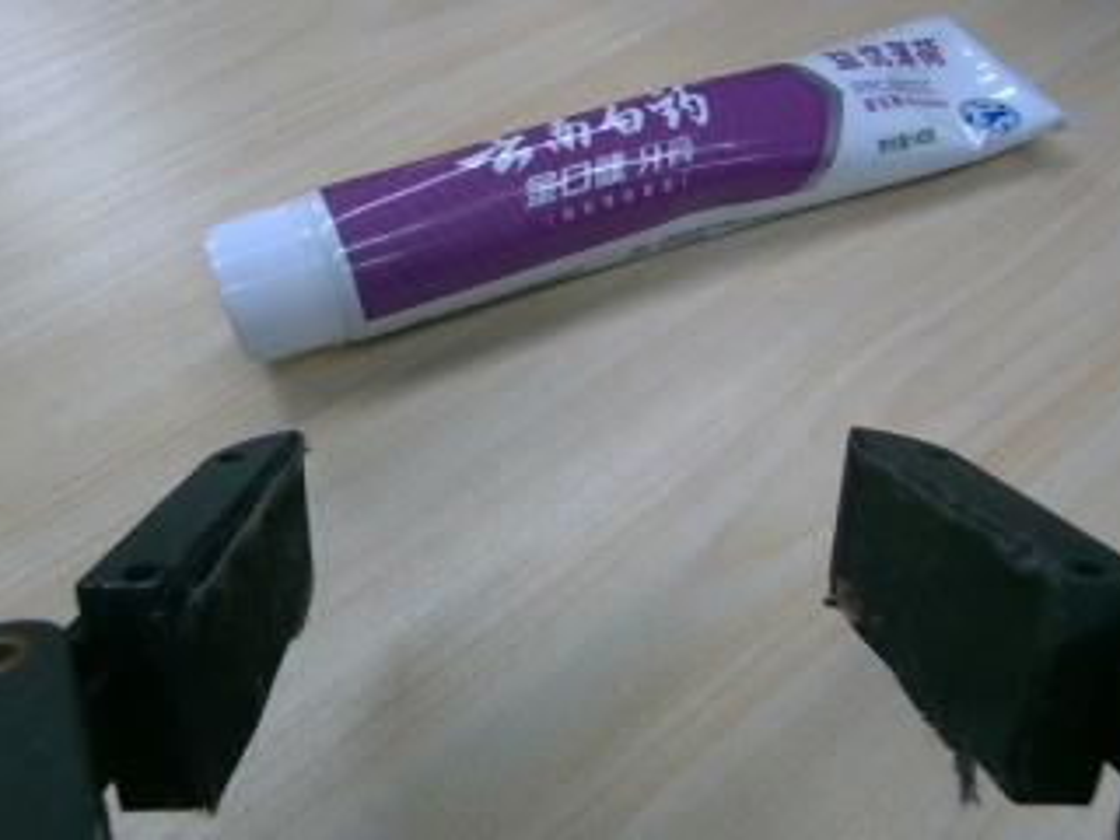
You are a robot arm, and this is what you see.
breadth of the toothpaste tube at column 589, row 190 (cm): 3
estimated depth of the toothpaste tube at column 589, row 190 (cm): 15
